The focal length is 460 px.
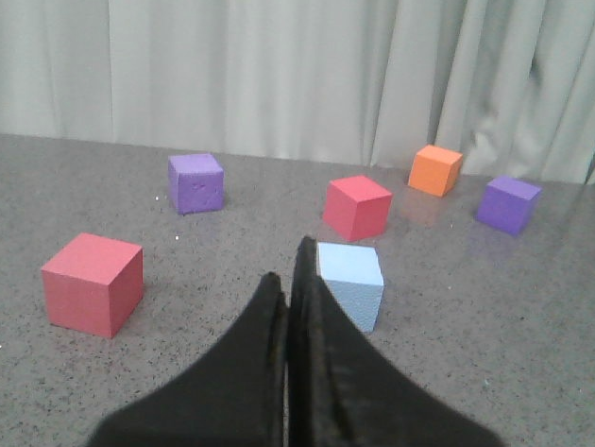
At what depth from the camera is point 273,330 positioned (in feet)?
0.316

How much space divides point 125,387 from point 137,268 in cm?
10.6

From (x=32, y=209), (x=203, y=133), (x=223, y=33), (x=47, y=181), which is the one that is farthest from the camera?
(x=203, y=133)

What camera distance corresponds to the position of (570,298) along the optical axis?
55.1 cm

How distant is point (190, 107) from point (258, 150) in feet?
0.442

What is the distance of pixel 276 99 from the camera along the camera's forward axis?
2.492 feet

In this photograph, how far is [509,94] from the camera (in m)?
0.777

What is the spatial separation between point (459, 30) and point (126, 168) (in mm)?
567

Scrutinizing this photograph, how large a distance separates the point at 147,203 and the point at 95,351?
258mm

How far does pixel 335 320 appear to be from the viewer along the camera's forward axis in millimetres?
96

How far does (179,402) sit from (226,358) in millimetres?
17

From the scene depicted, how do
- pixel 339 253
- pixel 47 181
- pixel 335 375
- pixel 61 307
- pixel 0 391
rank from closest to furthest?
pixel 335 375, pixel 0 391, pixel 61 307, pixel 339 253, pixel 47 181

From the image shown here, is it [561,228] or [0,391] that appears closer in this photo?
[0,391]

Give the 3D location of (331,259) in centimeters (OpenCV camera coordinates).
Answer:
(3.4, 3.5, 45.4)

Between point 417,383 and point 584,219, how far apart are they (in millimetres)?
502

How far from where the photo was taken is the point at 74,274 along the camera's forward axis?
38.4cm

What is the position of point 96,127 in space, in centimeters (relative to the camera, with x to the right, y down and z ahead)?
(-33.2, -15.9, 76.4)

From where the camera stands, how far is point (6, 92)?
0.729 metres

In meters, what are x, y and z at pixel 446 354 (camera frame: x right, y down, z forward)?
(0.140, 0.123, 0.446)

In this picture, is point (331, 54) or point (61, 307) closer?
point (61, 307)

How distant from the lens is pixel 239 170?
745 millimetres

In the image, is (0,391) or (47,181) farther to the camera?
(47,181)

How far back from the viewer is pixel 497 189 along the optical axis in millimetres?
657
